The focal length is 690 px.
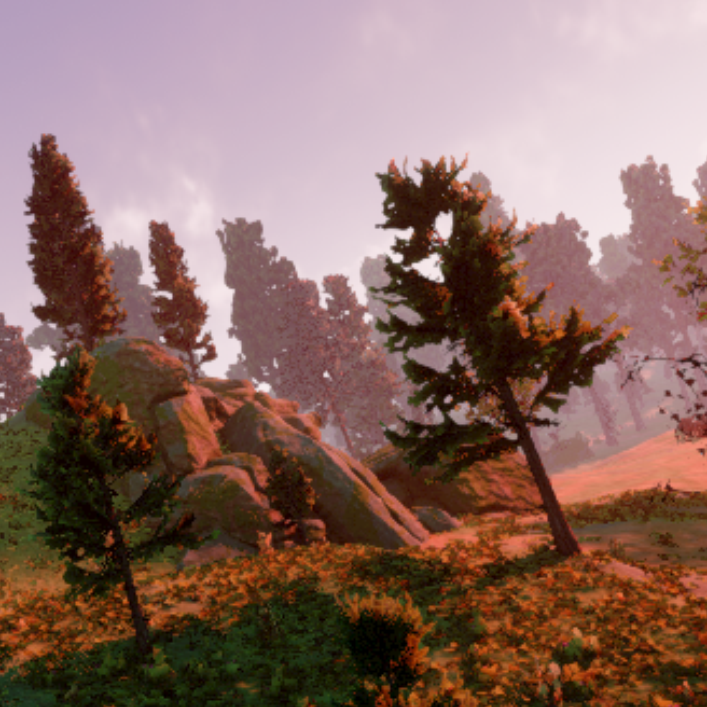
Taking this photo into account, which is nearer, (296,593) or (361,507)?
(296,593)

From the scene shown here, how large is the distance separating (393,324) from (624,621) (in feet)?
32.5

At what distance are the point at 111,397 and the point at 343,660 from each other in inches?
738

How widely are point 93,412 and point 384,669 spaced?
9641 mm

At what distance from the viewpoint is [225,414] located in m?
34.6

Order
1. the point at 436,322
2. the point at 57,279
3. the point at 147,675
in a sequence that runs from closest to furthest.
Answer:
the point at 147,675 → the point at 436,322 → the point at 57,279

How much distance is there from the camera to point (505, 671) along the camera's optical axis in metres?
12.1

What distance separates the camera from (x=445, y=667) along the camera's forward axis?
12283 millimetres

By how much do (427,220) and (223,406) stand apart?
17.7 metres

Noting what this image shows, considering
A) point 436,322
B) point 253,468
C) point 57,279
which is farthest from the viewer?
point 57,279

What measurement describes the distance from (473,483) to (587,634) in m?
20.0

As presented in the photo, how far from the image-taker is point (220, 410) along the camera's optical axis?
3442 centimetres

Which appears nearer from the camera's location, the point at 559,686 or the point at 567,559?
the point at 559,686

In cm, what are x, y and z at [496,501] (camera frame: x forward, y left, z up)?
(3373, -660, -726)

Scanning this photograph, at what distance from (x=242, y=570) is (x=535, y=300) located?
11.0 metres

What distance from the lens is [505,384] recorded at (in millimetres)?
18777

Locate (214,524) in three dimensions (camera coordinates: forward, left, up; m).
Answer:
(25.08, 5.32, -6.58)

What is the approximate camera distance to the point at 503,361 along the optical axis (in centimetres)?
1812

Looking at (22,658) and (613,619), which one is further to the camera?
(613,619)

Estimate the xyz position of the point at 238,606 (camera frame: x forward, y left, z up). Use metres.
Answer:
(15.51, 2.75, -6.04)

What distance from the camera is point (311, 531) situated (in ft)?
86.7

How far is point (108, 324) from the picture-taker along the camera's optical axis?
125 feet

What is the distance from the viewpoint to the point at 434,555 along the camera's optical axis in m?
20.9
